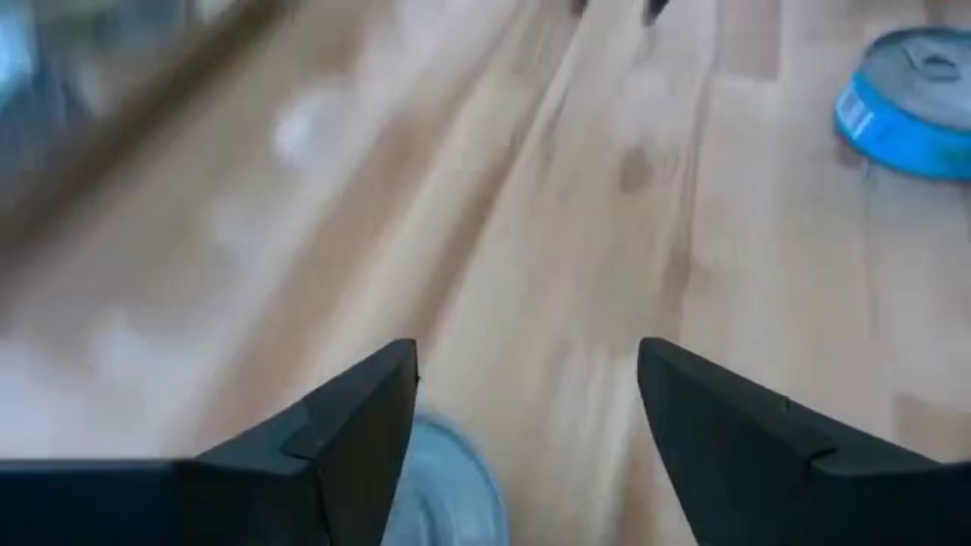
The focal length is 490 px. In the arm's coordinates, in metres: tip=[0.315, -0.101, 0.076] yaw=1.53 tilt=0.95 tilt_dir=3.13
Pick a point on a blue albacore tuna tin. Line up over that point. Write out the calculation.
Blue albacore tuna tin: pixel (905, 99)
Where the gripper would land: (526, 463)
Offset right in the image ≈ 0.190 m
Offset up in the image ≈ 0.159 m
Image right, in the arm's axes = (cos(yaw), sin(yaw)) = (cos(1.53), sin(1.53)) = (0.041, 0.999)
Image up, in the arm's axes = (-sin(yaw), cos(yaw)) = (-0.999, 0.041)
Move = offset right * image right + offset up * image up = 0.190 * (0.041, 0.999) + 0.159 * (-0.999, 0.041) = (-0.151, 0.196) m
New position = tip + move = (0.315, -0.101) + (-0.151, 0.196) = (0.164, 0.095) m
Length of the move = sqrt((-0.151)^2 + 0.196^2) = 0.247 m
Lined up before moving (within 0.02 m)? 0.247 >= 0.02, so no
